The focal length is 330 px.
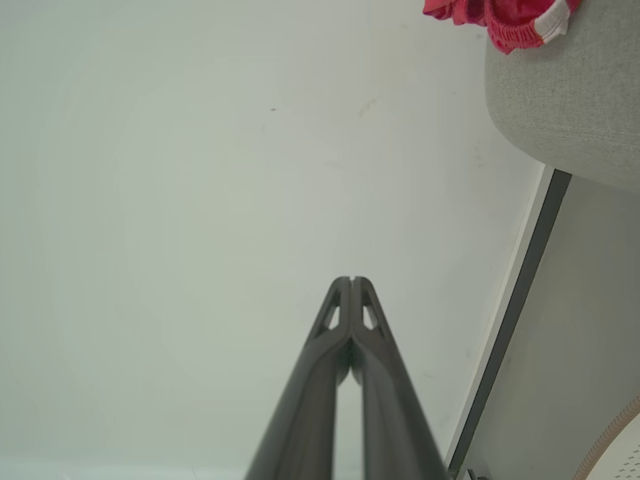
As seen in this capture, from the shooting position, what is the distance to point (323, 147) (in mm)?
617

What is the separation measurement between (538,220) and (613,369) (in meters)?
0.310

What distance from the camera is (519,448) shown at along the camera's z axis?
693mm

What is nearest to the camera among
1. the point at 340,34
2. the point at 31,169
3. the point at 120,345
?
the point at 340,34

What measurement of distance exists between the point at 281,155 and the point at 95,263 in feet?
1.511

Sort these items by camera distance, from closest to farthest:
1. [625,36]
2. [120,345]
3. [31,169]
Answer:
[625,36]
[31,169]
[120,345]

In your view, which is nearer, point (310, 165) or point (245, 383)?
point (310, 165)

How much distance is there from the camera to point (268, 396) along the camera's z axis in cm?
84.4

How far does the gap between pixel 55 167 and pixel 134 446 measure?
0.784m

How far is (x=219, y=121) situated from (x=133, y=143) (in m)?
0.163

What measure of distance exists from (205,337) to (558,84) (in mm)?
793

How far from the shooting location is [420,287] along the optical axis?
70.9 cm

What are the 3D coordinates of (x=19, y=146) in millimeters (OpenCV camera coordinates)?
(-547, -170, 638)

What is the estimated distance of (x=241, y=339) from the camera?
780 millimetres

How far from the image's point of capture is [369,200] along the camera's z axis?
64.7cm

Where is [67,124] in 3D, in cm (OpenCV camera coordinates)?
(-44.6, -20.4, 62.2)

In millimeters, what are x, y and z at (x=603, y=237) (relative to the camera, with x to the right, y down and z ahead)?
(515, -7, 531)

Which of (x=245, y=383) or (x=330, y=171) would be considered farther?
(x=245, y=383)

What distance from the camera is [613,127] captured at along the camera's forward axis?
0.600ft

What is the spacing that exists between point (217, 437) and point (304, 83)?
3.045 feet

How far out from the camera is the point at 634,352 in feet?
1.441

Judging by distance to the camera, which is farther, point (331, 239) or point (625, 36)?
point (331, 239)

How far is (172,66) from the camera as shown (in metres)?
0.583
